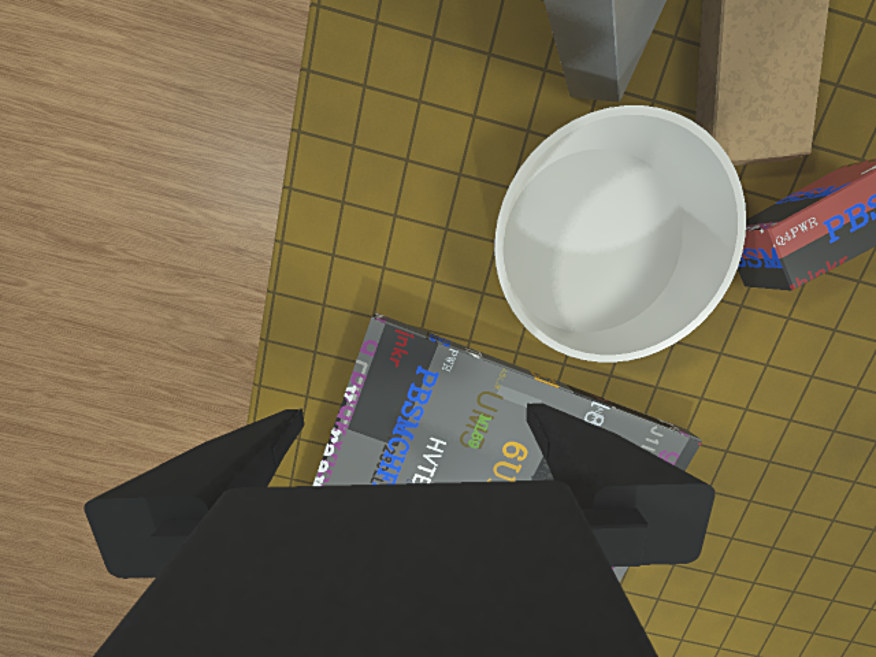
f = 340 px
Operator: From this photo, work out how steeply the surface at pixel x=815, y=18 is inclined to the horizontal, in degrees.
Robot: 0
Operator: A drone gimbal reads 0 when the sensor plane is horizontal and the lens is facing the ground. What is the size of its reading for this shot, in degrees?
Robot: 12
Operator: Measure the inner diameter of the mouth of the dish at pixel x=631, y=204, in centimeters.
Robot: 10
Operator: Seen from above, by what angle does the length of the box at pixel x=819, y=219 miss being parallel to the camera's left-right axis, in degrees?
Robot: 31
